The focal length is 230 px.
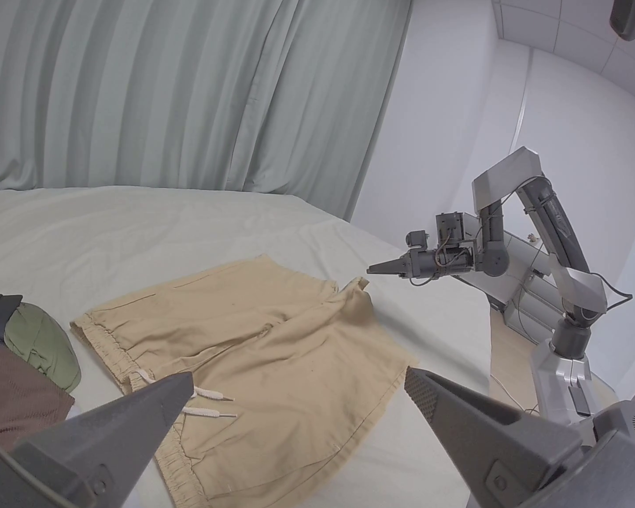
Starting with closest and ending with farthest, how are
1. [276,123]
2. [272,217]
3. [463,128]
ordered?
1. [272,217]
2. [276,123]
3. [463,128]

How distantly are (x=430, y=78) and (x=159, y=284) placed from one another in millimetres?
2621

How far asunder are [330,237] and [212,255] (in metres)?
0.574

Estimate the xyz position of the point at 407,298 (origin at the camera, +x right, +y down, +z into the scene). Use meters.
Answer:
(0.276, 0.134, 0.672)

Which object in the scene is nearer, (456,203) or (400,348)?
(400,348)

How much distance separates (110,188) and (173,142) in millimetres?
386

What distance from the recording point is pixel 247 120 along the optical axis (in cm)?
116.1

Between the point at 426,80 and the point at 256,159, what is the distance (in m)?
1.822

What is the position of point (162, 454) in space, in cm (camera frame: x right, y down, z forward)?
(-14.5, 19.4, 14.2)

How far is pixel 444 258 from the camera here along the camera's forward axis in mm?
414

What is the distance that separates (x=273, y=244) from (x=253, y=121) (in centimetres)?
88.7

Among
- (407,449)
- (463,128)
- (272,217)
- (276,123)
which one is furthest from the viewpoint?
(463,128)

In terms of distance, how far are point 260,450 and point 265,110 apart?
1.487 m

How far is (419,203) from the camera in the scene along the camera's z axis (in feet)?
7.020

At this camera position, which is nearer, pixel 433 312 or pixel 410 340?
pixel 410 340

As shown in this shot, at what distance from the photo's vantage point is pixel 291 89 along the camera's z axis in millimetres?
1247

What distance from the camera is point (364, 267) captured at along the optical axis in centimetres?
79.5

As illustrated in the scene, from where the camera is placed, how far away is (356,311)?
495mm

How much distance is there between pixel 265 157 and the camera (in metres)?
1.397

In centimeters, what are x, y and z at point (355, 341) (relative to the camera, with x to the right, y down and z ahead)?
(7.4, 16.8, 42.2)

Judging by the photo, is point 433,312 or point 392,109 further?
point 392,109

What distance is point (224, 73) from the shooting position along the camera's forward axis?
3.095 feet

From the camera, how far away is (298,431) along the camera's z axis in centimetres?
22.5
